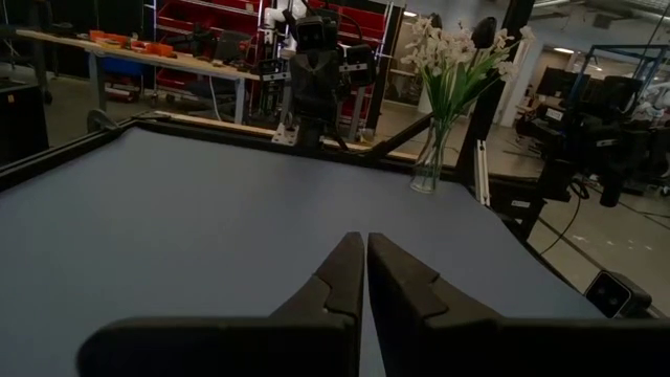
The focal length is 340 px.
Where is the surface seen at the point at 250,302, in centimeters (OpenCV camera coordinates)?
(-8.1, 10.4, 31.8)

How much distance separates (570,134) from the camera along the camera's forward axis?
778 millimetres

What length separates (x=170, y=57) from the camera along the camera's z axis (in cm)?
289.7

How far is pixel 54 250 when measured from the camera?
332 millimetres

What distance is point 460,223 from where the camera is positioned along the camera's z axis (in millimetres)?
578

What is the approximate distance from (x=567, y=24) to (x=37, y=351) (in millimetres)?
5703

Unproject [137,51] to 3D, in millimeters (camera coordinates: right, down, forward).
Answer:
(-1634, -1143, 2749)

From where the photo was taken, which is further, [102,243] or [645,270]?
[645,270]

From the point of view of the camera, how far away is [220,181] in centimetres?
55.3

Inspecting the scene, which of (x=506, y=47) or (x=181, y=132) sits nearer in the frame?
(x=506, y=47)

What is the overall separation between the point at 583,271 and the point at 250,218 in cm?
271.1

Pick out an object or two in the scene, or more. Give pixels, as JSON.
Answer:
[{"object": "clear vase", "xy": [426, 167]}]

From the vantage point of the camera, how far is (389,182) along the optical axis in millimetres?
703

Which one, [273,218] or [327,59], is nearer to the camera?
[273,218]

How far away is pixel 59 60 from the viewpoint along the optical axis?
410.2 cm

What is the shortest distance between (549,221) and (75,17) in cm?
476.7

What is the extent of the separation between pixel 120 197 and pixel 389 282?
0.48 meters

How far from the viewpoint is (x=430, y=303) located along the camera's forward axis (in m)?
0.06
